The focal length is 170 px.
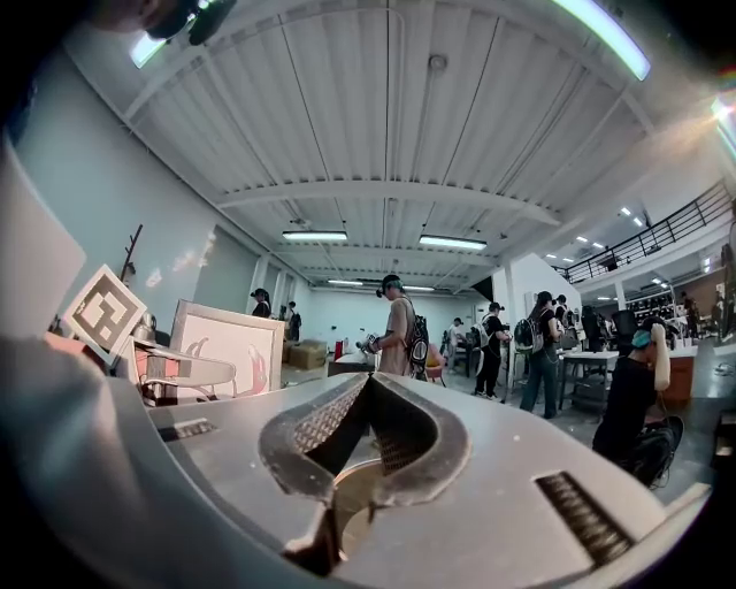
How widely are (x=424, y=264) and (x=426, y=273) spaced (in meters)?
0.647

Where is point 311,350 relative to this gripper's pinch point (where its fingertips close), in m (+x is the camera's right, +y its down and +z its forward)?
(-1.395, 1.446, 3.680)

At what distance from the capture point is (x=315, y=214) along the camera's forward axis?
270.1cm

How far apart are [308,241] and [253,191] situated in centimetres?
171.1

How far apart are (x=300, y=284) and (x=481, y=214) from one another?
4.747 m

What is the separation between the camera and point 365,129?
1.299 metres

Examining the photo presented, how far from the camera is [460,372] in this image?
152.84 inches

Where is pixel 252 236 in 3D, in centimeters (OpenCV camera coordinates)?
(-244.4, -102.8, 308.8)

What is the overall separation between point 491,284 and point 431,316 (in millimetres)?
1892

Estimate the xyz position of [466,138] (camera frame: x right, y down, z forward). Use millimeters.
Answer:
(912, -1415, 1229)

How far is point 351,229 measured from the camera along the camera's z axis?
10.237 ft

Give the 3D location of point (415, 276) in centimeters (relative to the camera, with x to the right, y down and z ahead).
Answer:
(128.7, -27.7, 488.6)

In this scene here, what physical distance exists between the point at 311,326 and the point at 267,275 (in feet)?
6.151

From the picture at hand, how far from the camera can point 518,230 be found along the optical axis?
2375 millimetres

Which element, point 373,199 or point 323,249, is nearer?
point 373,199

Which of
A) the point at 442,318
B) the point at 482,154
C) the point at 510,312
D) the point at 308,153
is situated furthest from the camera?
the point at 442,318

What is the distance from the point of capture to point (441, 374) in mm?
2892

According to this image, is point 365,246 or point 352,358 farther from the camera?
point 365,246

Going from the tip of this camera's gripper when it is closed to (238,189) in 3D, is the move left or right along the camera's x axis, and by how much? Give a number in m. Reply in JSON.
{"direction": "left", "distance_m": 1.981}

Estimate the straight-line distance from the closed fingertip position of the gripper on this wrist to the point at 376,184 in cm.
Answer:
220.9

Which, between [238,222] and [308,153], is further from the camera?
[238,222]

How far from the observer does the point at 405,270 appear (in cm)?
482.9

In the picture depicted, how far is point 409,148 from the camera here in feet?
4.826

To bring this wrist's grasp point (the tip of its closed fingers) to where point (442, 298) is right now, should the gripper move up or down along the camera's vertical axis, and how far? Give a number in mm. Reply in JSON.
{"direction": "down", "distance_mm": 309}

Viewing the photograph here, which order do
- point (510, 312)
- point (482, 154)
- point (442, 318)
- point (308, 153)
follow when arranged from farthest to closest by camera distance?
point (442, 318), point (510, 312), point (308, 153), point (482, 154)

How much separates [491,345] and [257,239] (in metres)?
4.814

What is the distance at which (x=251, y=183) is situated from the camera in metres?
1.944
